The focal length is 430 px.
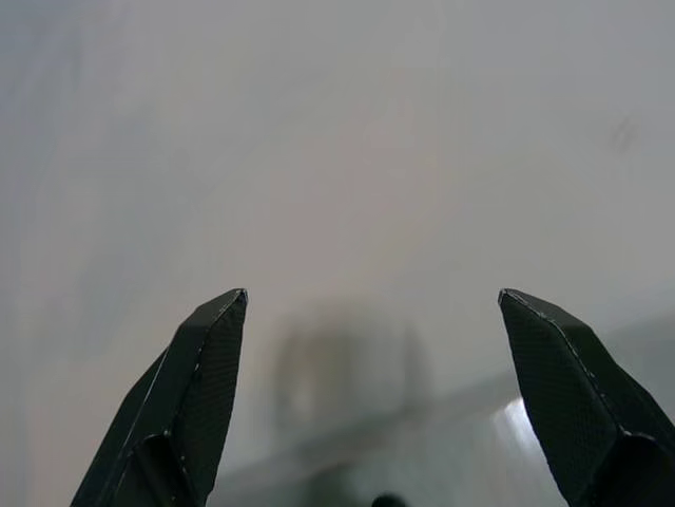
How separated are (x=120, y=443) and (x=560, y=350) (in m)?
0.08

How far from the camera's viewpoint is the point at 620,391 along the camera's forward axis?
69 millimetres

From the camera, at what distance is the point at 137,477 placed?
0.06m

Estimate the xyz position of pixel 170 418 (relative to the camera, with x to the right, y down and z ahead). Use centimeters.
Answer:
(-2.6, 2.7, 6.6)

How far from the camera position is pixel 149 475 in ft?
0.21

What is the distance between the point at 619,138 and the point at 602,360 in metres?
0.25

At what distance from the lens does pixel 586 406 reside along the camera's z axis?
0.233ft

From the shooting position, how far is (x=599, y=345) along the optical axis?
0.08m

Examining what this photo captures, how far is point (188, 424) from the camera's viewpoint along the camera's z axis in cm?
7.0

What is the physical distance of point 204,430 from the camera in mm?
76

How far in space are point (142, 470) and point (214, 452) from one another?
0.02 metres

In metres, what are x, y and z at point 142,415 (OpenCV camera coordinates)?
(-0.031, 0.026, 0.067)

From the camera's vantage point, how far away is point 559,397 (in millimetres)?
80

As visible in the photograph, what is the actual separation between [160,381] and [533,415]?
3.02 inches

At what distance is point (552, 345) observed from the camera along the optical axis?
81mm

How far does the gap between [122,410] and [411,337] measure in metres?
0.20

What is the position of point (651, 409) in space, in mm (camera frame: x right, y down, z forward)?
(49, 25, 66)

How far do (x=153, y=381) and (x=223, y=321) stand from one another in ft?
0.07
